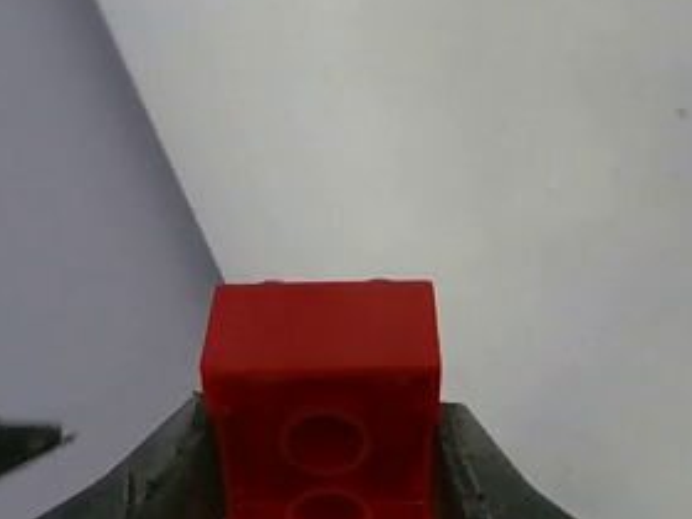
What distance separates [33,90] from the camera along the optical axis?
2.333 ft

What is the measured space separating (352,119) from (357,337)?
0.32 meters

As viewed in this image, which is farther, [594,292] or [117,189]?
[117,189]

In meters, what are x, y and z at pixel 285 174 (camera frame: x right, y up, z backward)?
(-0.034, 0.047, -0.548)

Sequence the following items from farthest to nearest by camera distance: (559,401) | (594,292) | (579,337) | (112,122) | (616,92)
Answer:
(112,122) > (559,401) > (579,337) > (594,292) > (616,92)

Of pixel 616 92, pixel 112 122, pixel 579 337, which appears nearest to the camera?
pixel 616 92

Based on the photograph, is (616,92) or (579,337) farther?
(579,337)

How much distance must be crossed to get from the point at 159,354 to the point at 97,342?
5.5cm

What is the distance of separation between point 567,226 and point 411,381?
23.5 centimetres

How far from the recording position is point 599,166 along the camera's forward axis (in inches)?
12.50

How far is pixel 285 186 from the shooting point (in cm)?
55.7

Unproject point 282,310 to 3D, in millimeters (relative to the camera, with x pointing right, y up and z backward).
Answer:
(-9, -7, -136)

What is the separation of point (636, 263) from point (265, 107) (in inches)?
10.06

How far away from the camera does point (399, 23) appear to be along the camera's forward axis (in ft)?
1.22

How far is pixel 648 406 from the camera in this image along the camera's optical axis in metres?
0.36

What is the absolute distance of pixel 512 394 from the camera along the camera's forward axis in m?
0.45

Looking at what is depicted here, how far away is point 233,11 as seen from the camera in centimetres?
49.4

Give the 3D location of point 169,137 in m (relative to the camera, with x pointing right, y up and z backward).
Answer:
(-0.125, 0.086, -0.696)

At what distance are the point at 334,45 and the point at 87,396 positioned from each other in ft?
1.52

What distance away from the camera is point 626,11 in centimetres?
27.3

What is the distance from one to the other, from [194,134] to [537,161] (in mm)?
345

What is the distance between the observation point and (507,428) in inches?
18.78

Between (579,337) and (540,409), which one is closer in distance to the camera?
(579,337)
